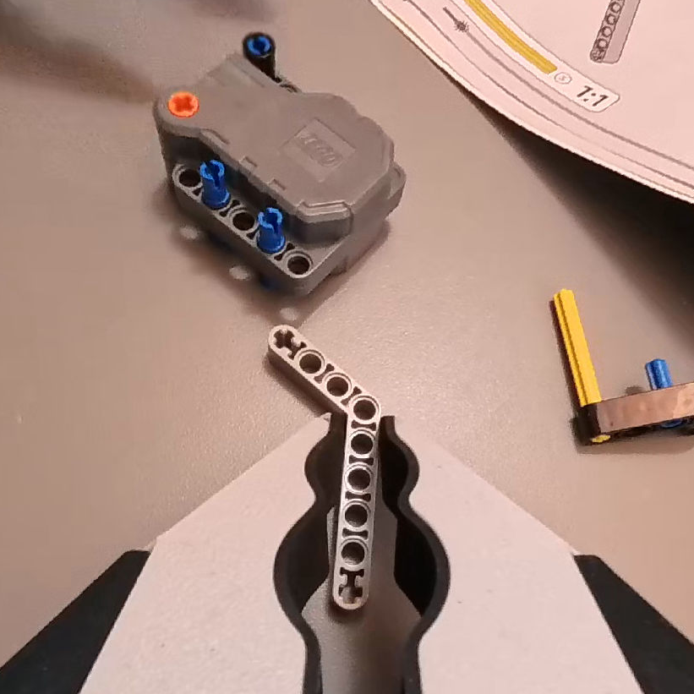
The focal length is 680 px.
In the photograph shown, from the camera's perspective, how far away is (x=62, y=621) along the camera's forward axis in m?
0.079

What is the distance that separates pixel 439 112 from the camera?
0.200 m

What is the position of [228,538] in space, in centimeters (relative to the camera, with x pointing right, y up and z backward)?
(-1.7, -2.8, -9.4)

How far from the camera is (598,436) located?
0.501 ft

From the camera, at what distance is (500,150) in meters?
0.196

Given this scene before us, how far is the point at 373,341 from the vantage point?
6.54 inches

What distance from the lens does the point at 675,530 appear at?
0.493 ft

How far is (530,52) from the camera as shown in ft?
0.684

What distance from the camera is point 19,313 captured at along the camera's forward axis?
16.2 centimetres

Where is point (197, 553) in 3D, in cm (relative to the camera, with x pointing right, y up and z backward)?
(-2.1, -2.9, -9.1)

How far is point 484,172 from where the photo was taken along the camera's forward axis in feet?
0.629
